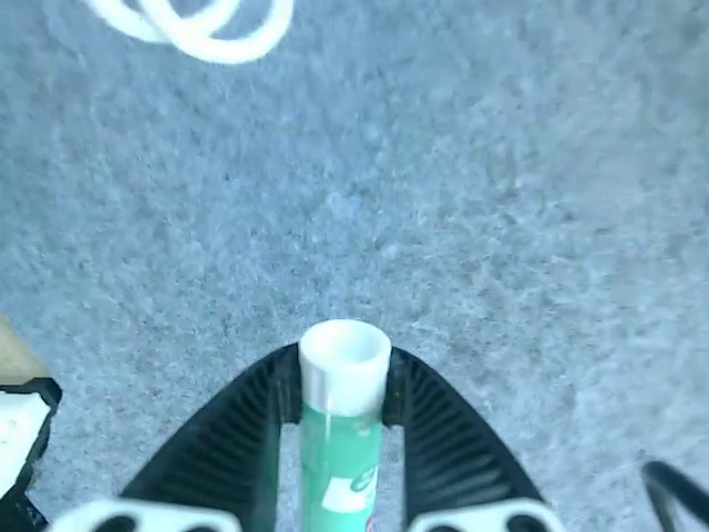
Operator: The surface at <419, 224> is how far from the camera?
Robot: Estimated at 0.209 metres.
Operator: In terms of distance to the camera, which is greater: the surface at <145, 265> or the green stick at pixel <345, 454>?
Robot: The surface at <145, 265>, it's more distant.
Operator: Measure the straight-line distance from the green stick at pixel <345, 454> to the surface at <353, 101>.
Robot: The distance is about 0.133 metres.
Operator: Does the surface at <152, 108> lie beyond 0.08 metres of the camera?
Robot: yes
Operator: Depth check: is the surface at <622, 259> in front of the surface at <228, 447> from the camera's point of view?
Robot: no
